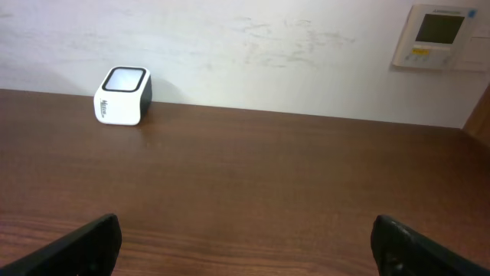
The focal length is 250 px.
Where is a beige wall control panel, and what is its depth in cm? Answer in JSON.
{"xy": [437, 36], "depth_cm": 52.2}
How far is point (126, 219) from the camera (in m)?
0.30
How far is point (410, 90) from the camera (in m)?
0.59
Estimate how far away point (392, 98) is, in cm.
60.2
